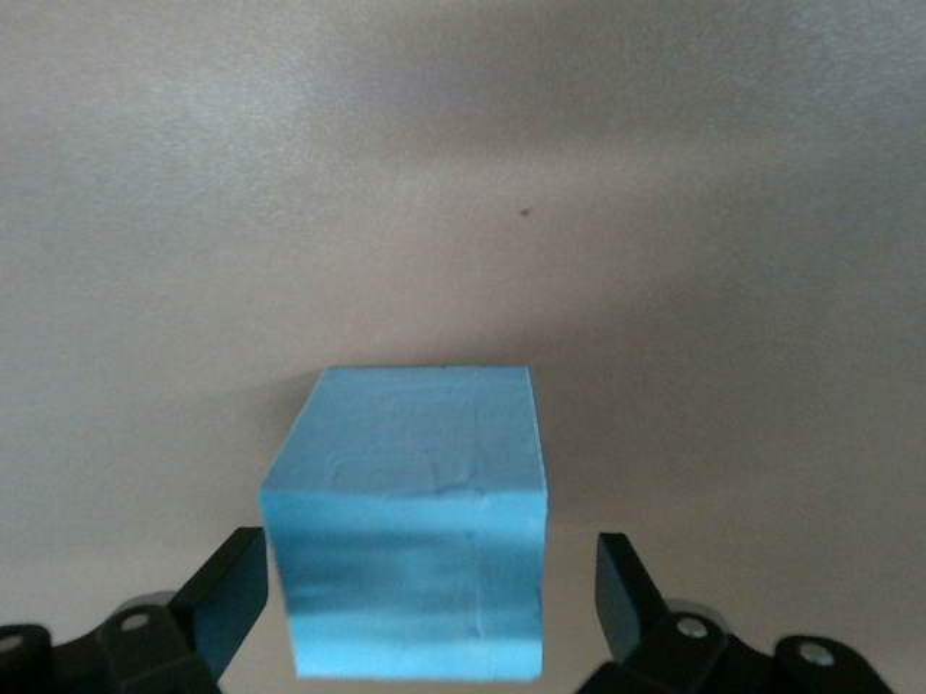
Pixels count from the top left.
What 3D move, in the hand's own frame, puts the fingertips on the blue block at (413, 528)? A rough figure will do. Write numbers in words.
Answer:
One millimetre to the left / twenty-nine millimetres up / forty-three millimetres back
